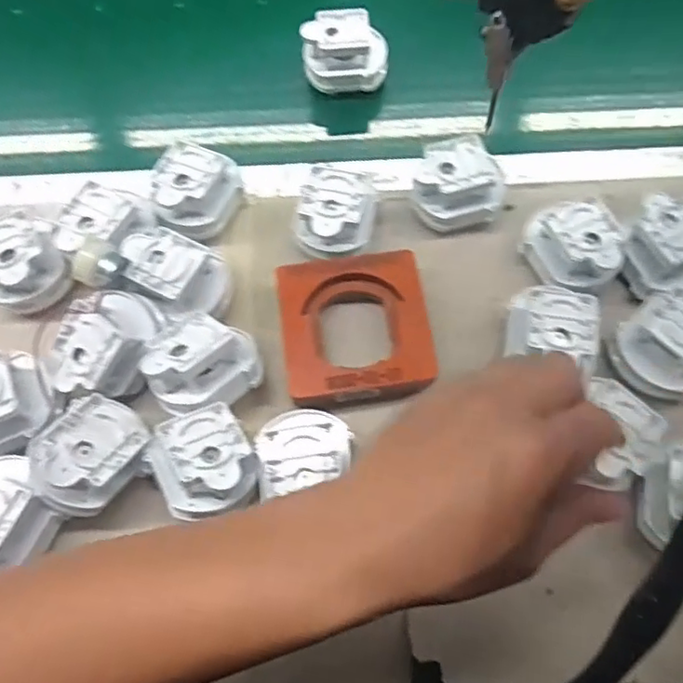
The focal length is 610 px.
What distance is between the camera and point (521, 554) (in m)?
0.24

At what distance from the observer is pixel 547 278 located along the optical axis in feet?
1.42

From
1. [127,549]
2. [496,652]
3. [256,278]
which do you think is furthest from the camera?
[256,278]

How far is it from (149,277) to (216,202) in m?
0.09

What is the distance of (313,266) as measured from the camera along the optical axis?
0.43 metres

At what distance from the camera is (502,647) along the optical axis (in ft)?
1.17

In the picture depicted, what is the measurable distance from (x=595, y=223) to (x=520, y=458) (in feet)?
0.82

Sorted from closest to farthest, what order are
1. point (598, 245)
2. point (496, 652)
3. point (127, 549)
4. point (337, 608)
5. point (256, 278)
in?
point (337, 608) → point (127, 549) → point (496, 652) → point (598, 245) → point (256, 278)

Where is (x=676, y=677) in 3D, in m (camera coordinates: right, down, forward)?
(0.193, 0.193, 0.349)

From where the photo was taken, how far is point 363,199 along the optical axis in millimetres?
429

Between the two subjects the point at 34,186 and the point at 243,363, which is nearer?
the point at 243,363

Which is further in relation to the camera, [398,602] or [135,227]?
[135,227]

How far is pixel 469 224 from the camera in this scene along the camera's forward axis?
453 millimetres

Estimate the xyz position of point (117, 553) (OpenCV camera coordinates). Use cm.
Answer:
(-9.3, 8.8, 25.8)

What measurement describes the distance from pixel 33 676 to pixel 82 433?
15.7cm

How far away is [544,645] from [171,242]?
34.8 centimetres

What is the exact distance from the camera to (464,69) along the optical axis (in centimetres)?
55.3

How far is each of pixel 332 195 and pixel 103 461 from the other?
0.753 ft

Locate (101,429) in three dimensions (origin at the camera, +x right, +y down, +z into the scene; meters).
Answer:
(-0.144, 0.053, 0.369)

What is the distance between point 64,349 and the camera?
1.299ft

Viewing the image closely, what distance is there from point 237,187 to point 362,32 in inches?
6.83

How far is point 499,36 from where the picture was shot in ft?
0.79

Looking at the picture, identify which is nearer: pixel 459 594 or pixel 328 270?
pixel 459 594
